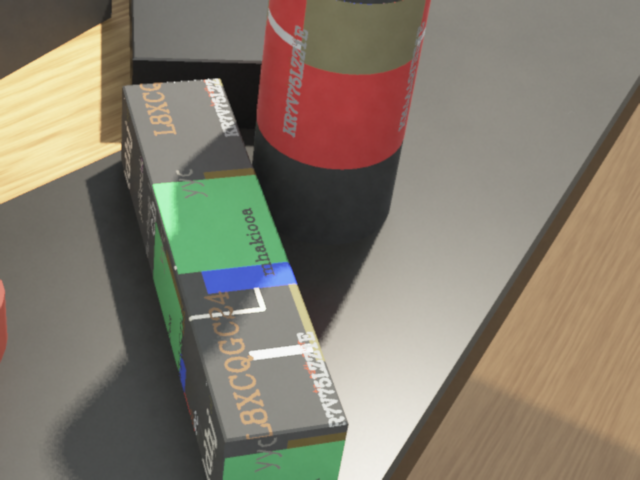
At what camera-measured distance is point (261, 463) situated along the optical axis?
1.430 ft

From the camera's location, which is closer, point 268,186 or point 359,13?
point 359,13

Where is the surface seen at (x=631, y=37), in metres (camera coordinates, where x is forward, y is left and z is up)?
(0.695, -0.159, 0.103)

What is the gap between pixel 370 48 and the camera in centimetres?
49.0

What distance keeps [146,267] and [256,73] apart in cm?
10.5

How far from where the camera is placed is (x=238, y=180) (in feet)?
1.692

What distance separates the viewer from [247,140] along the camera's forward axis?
598 millimetres

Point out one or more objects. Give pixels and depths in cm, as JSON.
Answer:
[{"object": "box", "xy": [227, 290], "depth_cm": 47.2}]

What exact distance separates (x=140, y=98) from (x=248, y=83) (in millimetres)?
58

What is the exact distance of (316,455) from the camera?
441 millimetres

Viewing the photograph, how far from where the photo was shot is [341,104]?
1.658 ft

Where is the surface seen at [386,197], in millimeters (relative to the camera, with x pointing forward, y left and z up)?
(554, -27, 17)

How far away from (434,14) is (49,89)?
7.96 inches

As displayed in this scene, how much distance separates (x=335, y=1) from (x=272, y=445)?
157mm

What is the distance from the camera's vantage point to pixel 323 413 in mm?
436

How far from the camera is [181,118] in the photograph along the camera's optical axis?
540 millimetres

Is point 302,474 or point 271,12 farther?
point 271,12

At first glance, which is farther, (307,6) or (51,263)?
(51,263)
